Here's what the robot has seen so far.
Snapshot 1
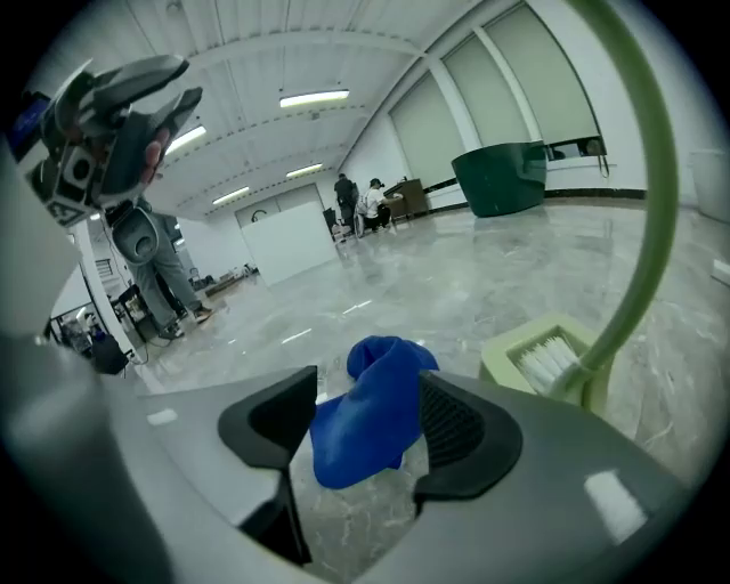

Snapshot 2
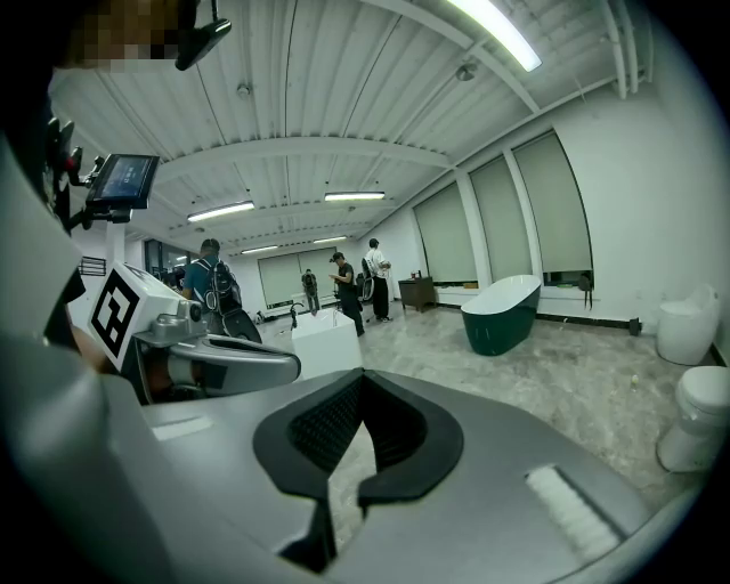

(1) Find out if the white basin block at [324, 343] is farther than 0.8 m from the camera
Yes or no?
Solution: Yes.
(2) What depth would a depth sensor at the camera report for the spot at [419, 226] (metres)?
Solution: Approximately 4.11 m.
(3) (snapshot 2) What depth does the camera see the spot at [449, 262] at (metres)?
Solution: Approximately 3.51 m.
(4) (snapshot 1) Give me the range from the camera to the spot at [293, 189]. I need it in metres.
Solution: Approximately 5.63 m.
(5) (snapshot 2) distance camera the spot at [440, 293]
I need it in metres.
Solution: Approximately 3.77 m.
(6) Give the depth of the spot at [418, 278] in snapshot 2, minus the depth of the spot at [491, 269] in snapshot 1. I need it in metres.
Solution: 3.34 m.
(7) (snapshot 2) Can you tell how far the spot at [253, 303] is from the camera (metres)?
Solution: Approximately 5.21 m.
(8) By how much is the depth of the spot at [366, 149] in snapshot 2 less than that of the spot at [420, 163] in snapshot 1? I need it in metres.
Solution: 1.10 m.
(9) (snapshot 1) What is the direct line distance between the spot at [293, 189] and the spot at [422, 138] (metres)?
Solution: Approximately 4.85 m.
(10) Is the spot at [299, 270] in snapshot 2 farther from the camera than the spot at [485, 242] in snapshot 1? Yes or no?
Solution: Yes.
